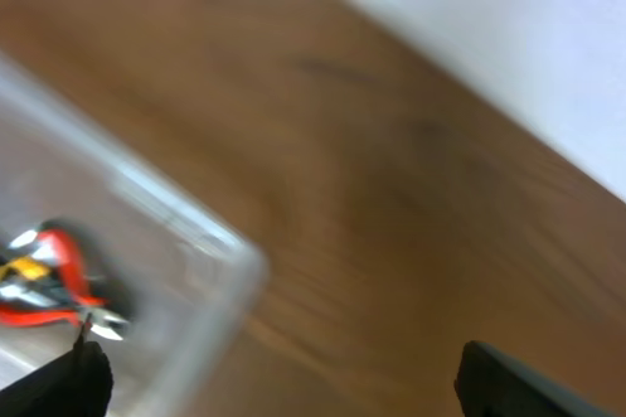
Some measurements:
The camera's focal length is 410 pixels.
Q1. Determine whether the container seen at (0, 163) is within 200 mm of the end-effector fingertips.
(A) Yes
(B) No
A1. (B)

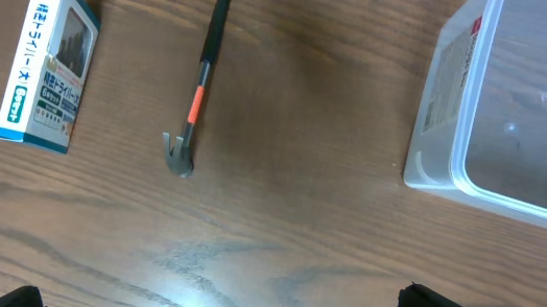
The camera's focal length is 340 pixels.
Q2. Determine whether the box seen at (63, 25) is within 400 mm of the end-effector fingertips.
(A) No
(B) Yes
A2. (B)

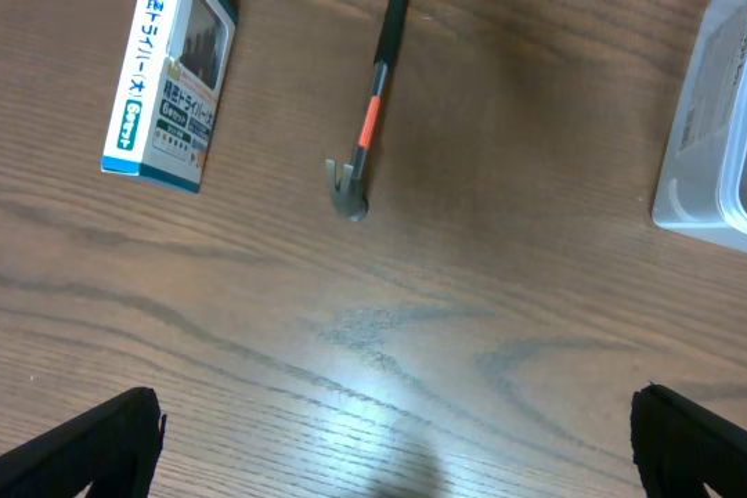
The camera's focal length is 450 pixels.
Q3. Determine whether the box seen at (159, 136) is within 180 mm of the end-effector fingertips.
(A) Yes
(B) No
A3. (B)

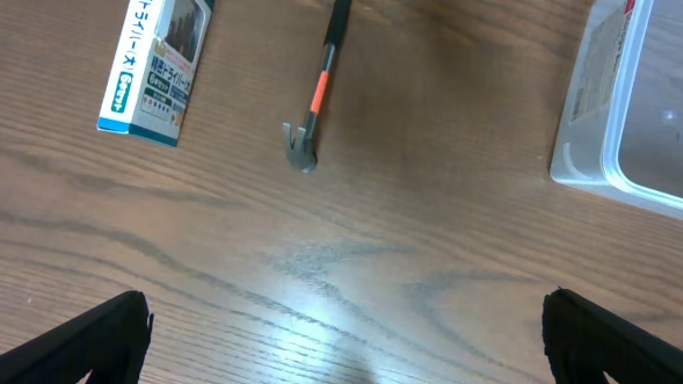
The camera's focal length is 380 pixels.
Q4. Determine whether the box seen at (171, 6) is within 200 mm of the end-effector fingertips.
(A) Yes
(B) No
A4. (B)

